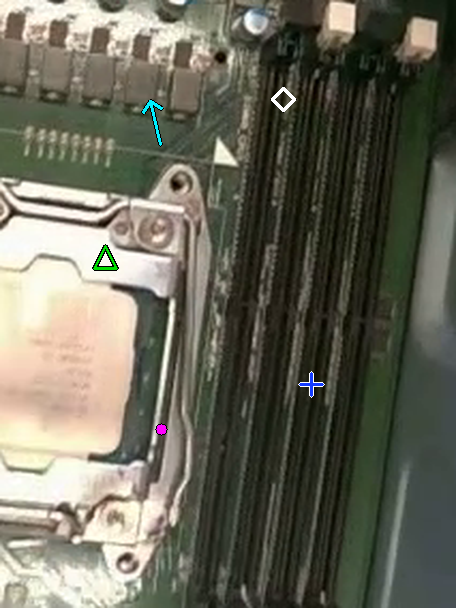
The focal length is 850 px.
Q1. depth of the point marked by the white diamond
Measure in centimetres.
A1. 21.2

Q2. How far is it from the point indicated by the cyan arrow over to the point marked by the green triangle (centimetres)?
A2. 3.9

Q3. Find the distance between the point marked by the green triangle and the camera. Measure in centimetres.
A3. 20.1

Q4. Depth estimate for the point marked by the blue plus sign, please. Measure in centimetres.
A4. 21.6

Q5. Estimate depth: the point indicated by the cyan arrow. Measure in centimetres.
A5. 20.2

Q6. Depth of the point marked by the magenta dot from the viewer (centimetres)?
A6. 20.9

